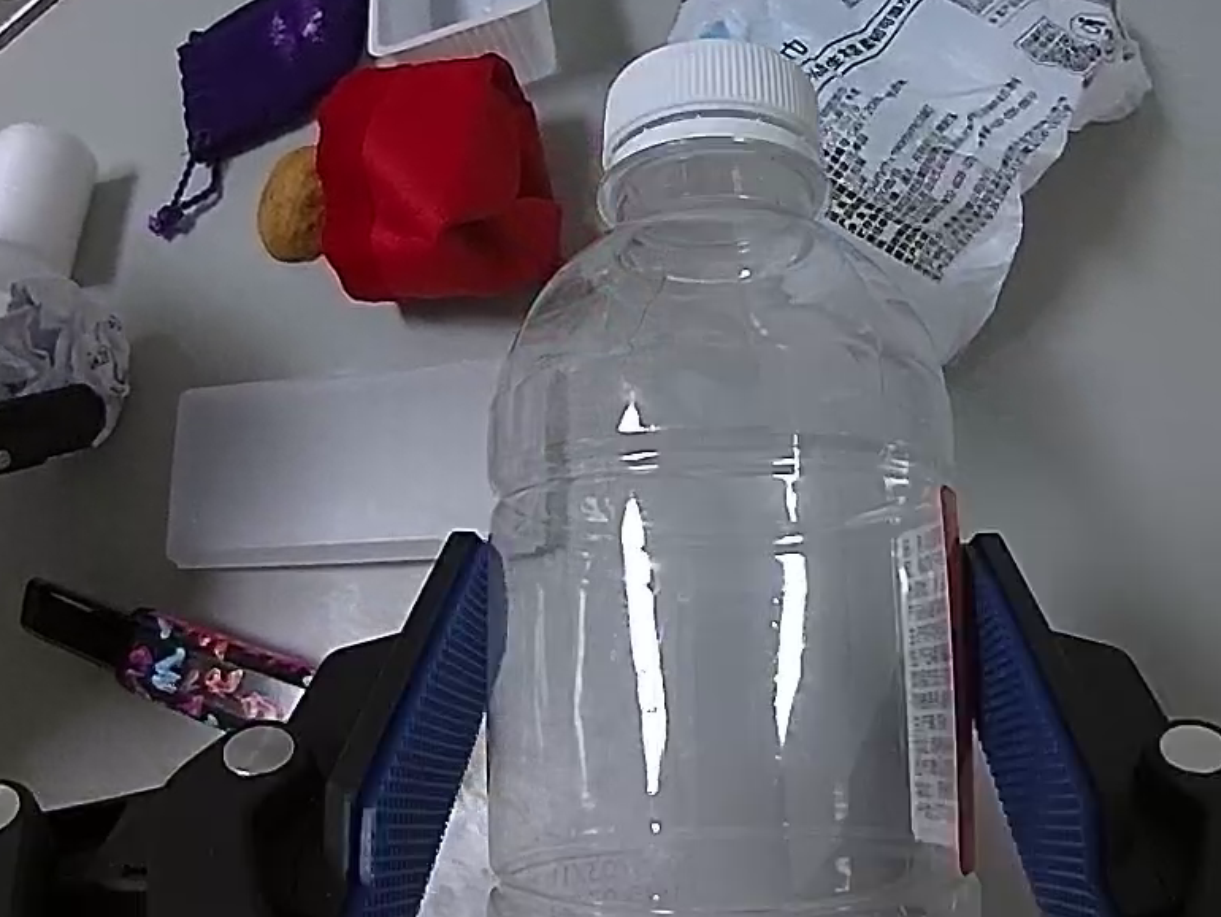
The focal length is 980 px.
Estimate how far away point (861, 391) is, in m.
0.106
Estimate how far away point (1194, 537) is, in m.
0.200
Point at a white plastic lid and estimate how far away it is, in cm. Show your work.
Position in the image: (704, 84)
Edges: (606, 107), (814, 95)
Size in pixels = √((814 − 606)² + (107 − 95)²) = 208 px
Physical size ≈ 2.9 cm
Distance from the camera = focal length × physical size / size in pixels = 980 × 2.9 / 208 = 13.7 cm
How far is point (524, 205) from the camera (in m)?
0.230
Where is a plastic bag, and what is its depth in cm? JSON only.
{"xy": [960, 34], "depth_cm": 20.5}
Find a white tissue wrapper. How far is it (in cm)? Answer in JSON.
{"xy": [53, 335], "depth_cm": 22.2}
